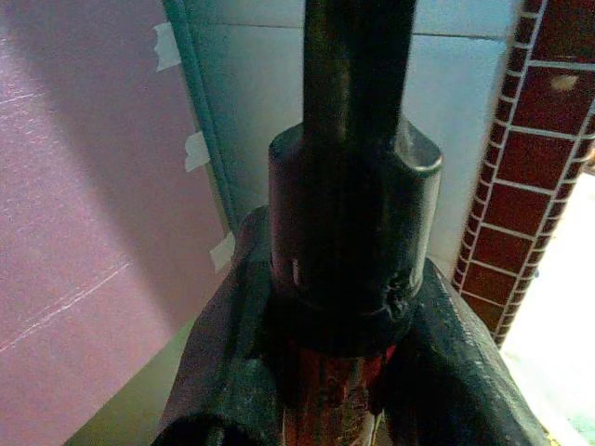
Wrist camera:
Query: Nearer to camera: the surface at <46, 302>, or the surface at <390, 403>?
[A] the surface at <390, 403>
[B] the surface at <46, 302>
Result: [A] the surface at <390, 403>
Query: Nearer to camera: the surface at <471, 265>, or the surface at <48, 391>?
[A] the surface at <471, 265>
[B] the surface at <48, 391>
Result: [B] the surface at <48, 391>
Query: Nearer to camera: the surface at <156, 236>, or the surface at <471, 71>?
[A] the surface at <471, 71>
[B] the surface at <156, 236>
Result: [A] the surface at <471, 71>
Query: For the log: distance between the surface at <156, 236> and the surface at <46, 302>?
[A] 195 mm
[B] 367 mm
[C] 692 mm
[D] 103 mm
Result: [D] 103 mm
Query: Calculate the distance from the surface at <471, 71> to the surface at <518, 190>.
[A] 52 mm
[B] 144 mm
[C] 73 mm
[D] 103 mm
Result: [D] 103 mm
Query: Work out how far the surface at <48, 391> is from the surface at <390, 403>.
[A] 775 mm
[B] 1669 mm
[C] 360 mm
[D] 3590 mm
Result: [C] 360 mm
